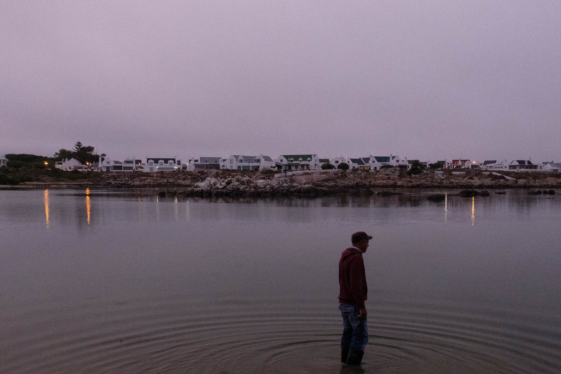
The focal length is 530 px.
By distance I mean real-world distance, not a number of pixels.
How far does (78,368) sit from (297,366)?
11.9 ft

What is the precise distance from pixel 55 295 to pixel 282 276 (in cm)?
668

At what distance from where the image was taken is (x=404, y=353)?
9367 millimetres

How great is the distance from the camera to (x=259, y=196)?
70.7 m

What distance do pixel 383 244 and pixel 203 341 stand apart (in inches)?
601

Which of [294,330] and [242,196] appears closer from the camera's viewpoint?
[294,330]

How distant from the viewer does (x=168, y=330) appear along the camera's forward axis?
10.8 meters

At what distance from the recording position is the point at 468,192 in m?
71.0

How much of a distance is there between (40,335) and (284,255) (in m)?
11.6

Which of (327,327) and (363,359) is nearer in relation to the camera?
(363,359)

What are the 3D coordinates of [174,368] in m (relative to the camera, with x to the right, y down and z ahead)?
(-1.76, 3.01, 8.58)

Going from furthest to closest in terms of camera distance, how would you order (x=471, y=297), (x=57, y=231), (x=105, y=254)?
1. (x=57, y=231)
2. (x=105, y=254)
3. (x=471, y=297)

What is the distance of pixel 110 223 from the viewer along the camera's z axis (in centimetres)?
3528

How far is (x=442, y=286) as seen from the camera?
49.7 ft

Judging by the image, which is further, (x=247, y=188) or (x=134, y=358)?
(x=247, y=188)

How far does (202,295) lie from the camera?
45.6ft

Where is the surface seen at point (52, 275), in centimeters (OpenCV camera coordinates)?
(-739, 288, 1688)

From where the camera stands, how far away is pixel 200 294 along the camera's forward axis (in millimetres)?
13951

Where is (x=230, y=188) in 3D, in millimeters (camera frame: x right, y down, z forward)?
(-7306, 377, 76642)

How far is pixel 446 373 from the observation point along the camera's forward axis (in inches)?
332

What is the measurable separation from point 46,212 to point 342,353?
40416 mm

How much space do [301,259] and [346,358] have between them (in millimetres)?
11127

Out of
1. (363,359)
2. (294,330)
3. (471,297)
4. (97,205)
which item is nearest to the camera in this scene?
(363,359)
